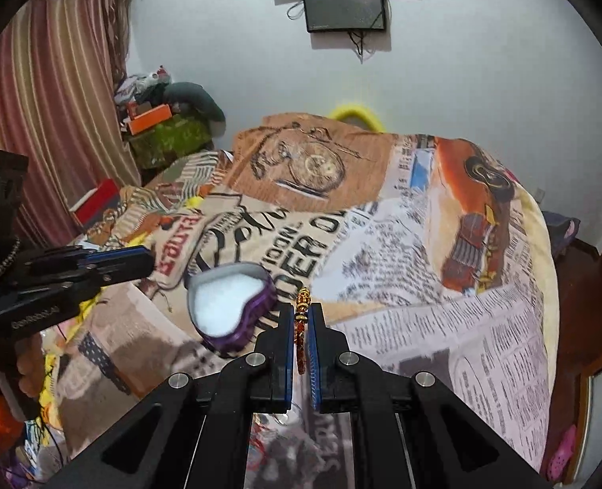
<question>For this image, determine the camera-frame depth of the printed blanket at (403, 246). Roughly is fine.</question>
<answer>301 mm</answer>
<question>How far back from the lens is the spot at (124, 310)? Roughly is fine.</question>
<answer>263 mm</answer>
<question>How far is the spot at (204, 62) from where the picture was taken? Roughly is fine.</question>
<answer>1232 mm</answer>
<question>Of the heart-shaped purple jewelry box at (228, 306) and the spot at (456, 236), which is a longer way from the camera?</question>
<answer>The spot at (456, 236)</answer>
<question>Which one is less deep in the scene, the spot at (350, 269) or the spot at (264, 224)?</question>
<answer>The spot at (350, 269)</answer>
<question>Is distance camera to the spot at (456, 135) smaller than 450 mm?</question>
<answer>Nope</answer>
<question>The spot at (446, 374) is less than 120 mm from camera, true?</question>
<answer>Nope</answer>
